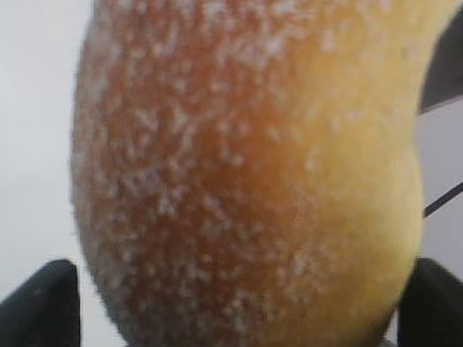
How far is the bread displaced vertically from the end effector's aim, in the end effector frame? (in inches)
The bread is 2.4 in up.

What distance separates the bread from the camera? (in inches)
I'd estimate 3.1 in.

